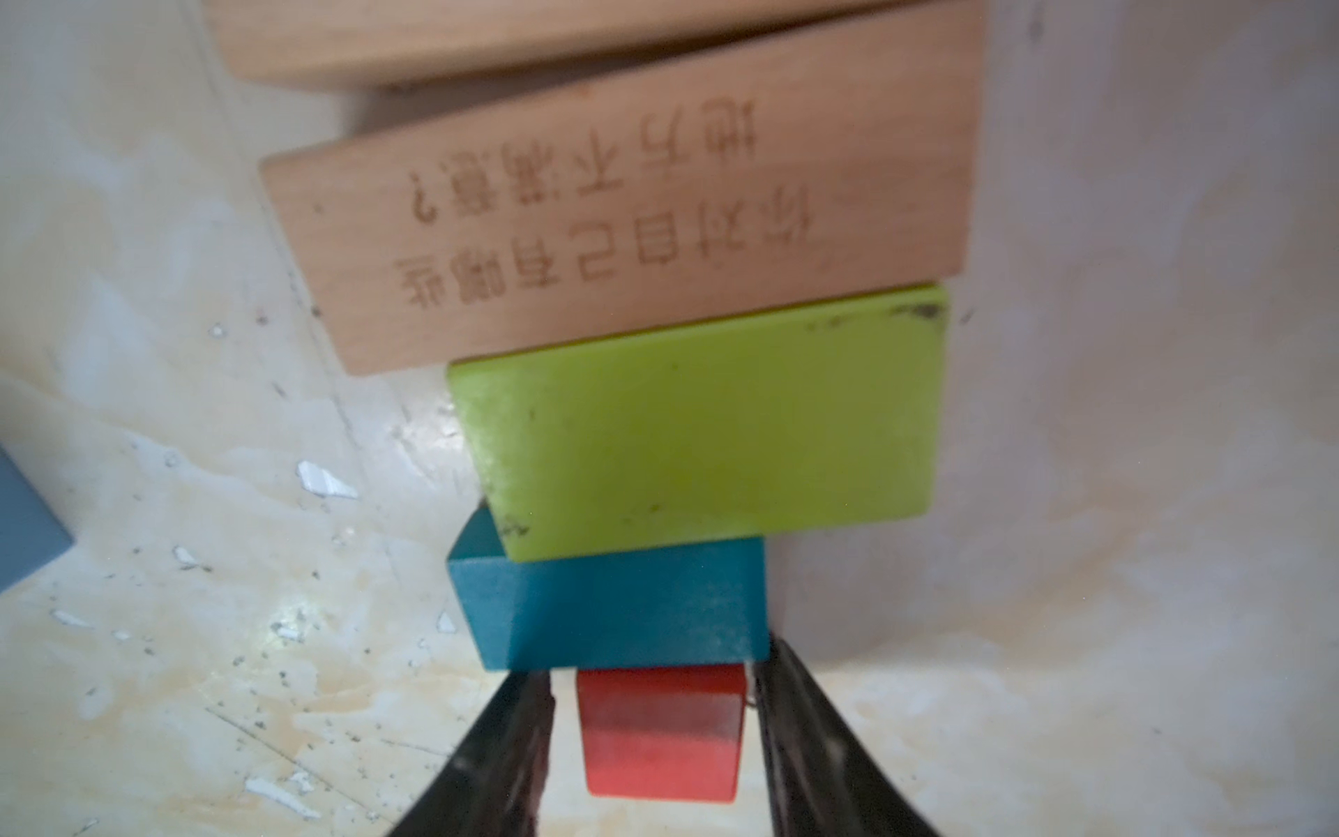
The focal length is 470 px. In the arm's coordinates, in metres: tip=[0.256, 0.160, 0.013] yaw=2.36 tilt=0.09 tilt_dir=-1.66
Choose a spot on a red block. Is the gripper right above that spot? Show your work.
Red block: pixel (663, 732)
Going straight down, the gripper lands at: (659, 674)
Gap right in the picture ≈ 0.001 m
Gap up in the picture ≈ -0.001 m
Picture right, in the arm's axes = (cos(yaw), sin(yaw)) = (cos(2.36), sin(2.36)) = (-0.710, 0.704)
Picture up, in the arm's axes = (-sin(yaw), cos(yaw)) = (-0.704, -0.710)
Move = gap right × picture right + gap up × picture up = 0.001 × (-0.710, 0.704) + (-0.001) × (-0.704, -0.710) = (0.000, 0.001) m
New position = tip + move = (0.256, 0.160) + (0.000, 0.001) = (0.256, 0.161) m
Length of the move = √(0.000² + 0.001²) = 0.001 m
Lined up (within 0.02 m)? 0.001 < 0.02, so yes
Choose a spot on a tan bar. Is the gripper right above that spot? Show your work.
Tan bar: pixel (616, 217)
Going straight down, the gripper lands at: (659, 674)
Gap right in the picture ≈ -0.005 m
Gap up in the picture ≈ 0.081 m
Picture right, in the arm's axes = (cos(yaw), sin(yaw)) = (cos(2.36), sin(2.36)) = (-0.710, 0.704)
Picture up, in the arm's axes = (-sin(yaw), cos(yaw)) = (-0.704, -0.710)
Move = gap right × picture right + gap up × picture up = -0.005 × (-0.710, 0.704) + 0.081 × (-0.704, -0.710) = (-0.053, -0.061) m
New position = tip + move = (0.256, 0.160) + (-0.053, -0.061) = (0.203, 0.099) m
Length of the move = √((-0.053)² + (-0.061)²) = 0.081 m
Lined up (within 0.02 m)? 0.081 ≥ 0.02, so no
